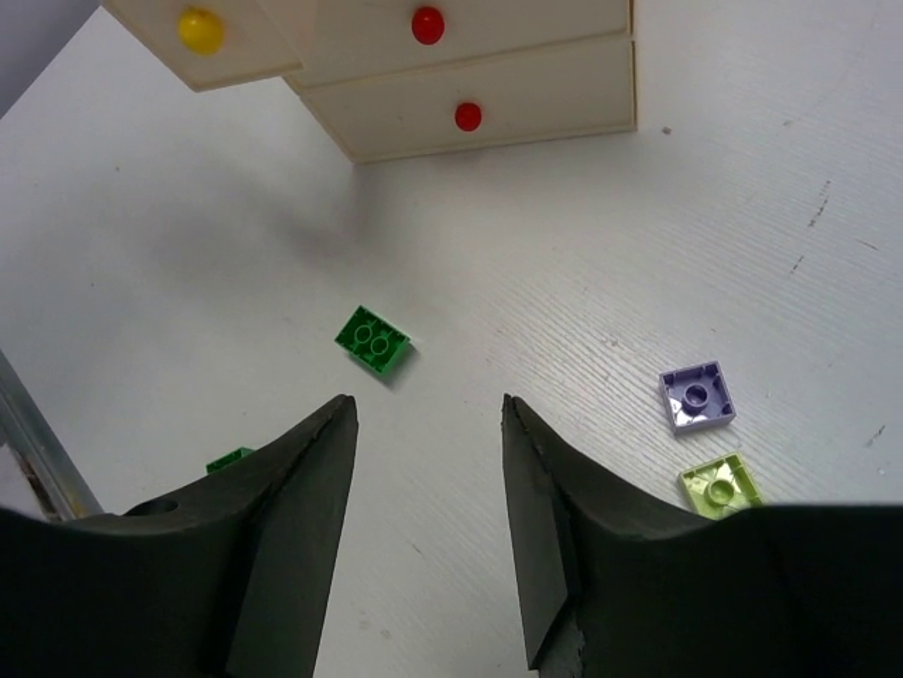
Align with the pale purple lego: left or right? Answer in JSON. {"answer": "right"}
depth of the green brick @ (368,338)
[centimetres] Answer in JSON. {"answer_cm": 37.9}
How far in the gripper's pointing direction does the pale purple lego lie beyond the fingertips, in centimetres? Answer in JSON. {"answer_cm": 9.3}
which way to nudge the arm for the yellow knob @ (202,31), left or right
Answer in JSON. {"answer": "left"}
How far ahead, along the approach direction, is the yellow knob @ (202,31) from the gripper fingers, in centimetres? Answer in JSON. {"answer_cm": 18.5}
how far is the red knob @ (428,24) in front of gripper along the direction its pointing
[centimetres] Answer in JSON. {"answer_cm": 25.9}
To get my fingers lined up with the green brick @ (368,338), which way and how far do I move sideways, in centimetres? Answer in JSON. Count left as positive. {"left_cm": 5.2}
